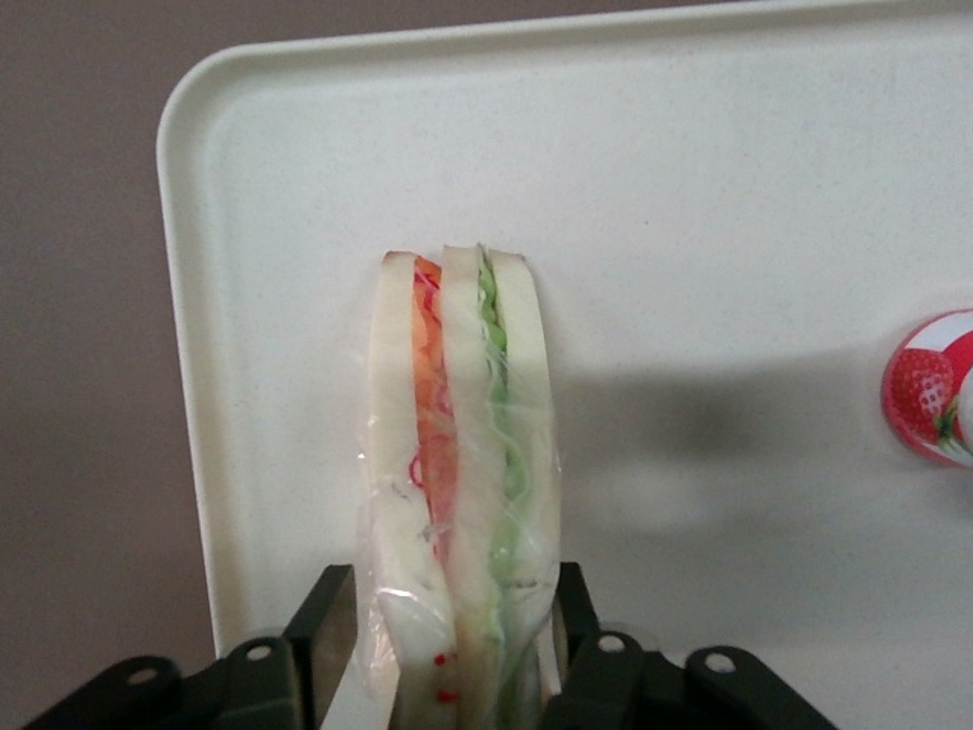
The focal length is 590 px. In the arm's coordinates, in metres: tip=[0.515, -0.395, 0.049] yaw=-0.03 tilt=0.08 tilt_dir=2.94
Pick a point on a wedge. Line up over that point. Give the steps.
Wedge: pixel (462, 502)
Where the gripper would land: (447, 562)
Offset right in the image ~ 0.008 m
Offset up in the image ~ 0.027 m
Image right, in the arm's axes = (cos(yaw), sin(yaw)) = (cos(-0.03), sin(-0.03)) = (1.000, -0.030)
Image up, in the arm's axes = (-sin(yaw), cos(yaw)) = (0.030, 1.000)
Move = offset right * image right + offset up * image up = 0.008 * (1.000, -0.030) + 0.027 * (0.030, 1.000) = (0.009, 0.027) m
New position = tip + move = (0.515, -0.395) + (0.009, 0.027) = (0.524, -0.368) m
Length of the move = sqrt(0.009**2 + 0.027**2) = 0.028 m
Lined up already (within 0.02 m)? 0.028 >= 0.02, so no
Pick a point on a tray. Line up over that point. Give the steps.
Tray: pixel (730, 198)
Where the gripper would land: (447, 562)
Offset right in the image ~ 0.085 m
Offset up in the image ~ 0.103 m
Image right, in the arm's axes = (cos(yaw), sin(yaw)) = (cos(-0.03), sin(-0.03)) = (1.000, -0.030)
Image up, in the arm's axes = (-sin(yaw), cos(yaw)) = (0.030, 1.000)
Move = offset right * image right + offset up * image up = 0.085 * (1.000, -0.030) + 0.103 * (0.030, 1.000) = (0.088, 0.100) m
New position = tip + move = (0.515, -0.395) + (0.088, 0.100) = (0.603, -0.295) m
Length of the move = sqrt(0.088**2 + 0.100**2) = 0.133 m
Lined up already (within 0.02 m)? 0.133 >= 0.02, so no
